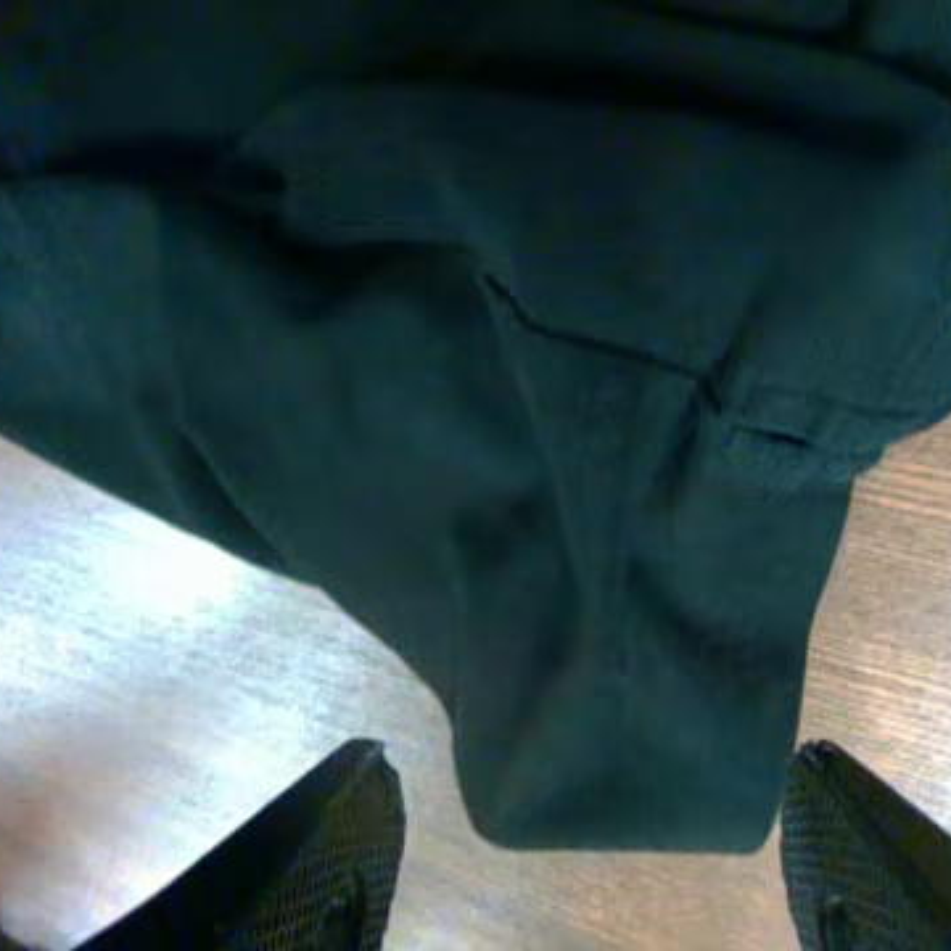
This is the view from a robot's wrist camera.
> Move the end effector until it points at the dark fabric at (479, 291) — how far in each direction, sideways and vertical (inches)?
left 1.0 inches and up 1.0 inches
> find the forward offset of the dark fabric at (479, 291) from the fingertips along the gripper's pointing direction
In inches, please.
roughly 5.1 inches
